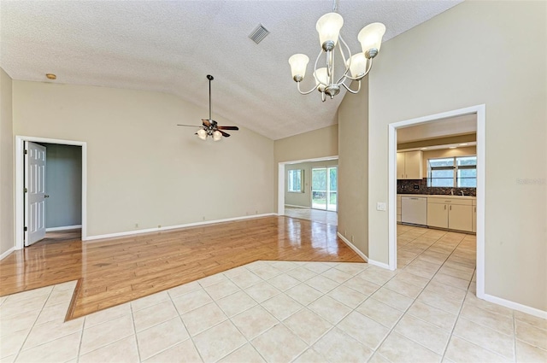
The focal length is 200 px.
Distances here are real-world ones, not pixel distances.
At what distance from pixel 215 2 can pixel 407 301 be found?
14.5 ft

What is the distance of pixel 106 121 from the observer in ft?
15.5

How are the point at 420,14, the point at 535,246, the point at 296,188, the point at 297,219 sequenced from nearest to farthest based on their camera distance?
1. the point at 535,246
2. the point at 420,14
3. the point at 297,219
4. the point at 296,188

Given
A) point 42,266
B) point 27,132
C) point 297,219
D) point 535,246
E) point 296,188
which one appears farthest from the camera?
point 296,188

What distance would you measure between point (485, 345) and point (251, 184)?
6.32 m

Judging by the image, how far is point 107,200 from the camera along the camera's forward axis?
187 inches

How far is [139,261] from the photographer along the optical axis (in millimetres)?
3346

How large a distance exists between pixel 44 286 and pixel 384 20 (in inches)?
218

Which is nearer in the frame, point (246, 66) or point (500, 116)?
point (500, 116)

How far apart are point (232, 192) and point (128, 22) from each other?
15.7ft

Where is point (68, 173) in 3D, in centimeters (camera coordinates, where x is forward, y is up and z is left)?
(576, 22, 581)

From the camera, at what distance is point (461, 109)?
237cm

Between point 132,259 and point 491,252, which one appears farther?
point 132,259

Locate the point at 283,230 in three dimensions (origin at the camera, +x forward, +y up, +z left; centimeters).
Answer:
(553, -133, -27)

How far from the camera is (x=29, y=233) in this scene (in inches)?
162

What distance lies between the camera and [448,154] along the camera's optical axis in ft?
18.9

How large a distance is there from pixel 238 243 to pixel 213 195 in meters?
2.52

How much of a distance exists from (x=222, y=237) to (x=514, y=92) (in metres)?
5.07

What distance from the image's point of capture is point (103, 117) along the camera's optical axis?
4.70 m

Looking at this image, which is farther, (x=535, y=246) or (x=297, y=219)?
(x=297, y=219)

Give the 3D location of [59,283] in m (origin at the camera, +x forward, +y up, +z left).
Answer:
(2.64, -1.32, 2.79)

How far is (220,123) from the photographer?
6516mm

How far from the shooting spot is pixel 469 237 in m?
4.69
